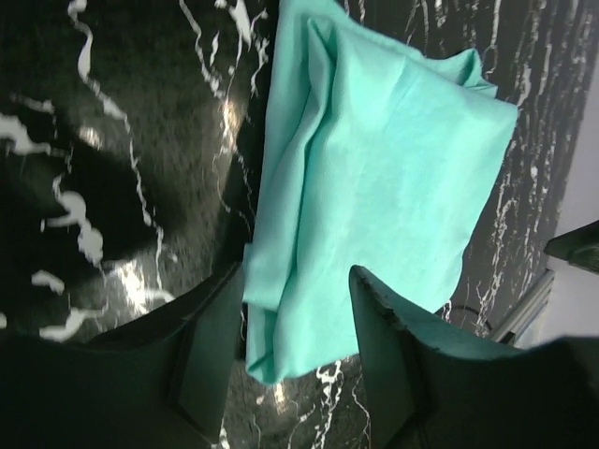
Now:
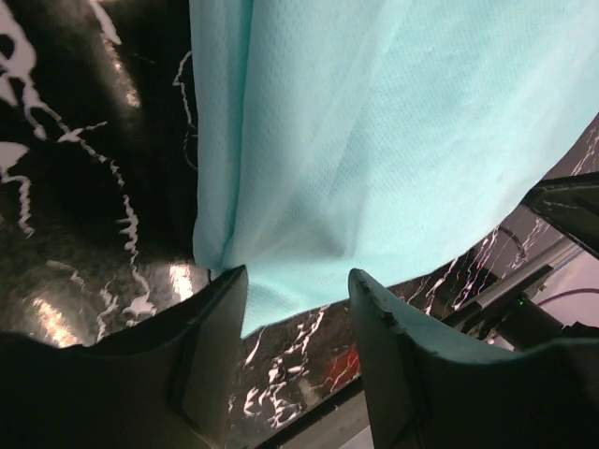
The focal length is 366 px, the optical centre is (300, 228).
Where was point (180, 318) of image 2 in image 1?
on the gripper
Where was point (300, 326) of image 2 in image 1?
[317, 428]
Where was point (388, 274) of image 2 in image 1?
hidden
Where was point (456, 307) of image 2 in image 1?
hidden
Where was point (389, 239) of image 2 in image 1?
hidden
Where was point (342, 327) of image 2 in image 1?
[347, 423]
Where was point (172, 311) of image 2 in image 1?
on the gripper
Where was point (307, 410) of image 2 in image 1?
out of view
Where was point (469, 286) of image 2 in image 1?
hidden
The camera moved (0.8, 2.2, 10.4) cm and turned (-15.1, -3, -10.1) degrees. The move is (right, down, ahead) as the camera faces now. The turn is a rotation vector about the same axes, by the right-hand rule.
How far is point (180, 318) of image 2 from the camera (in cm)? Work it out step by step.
Same point in image 1: it moves with the camera, so can't triangulate
Depth by eye ≈ 8.8 cm
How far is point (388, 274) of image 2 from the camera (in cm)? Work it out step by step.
Same point in image 1: hidden, so can't triangulate
Depth by eye ≈ 18.8 cm
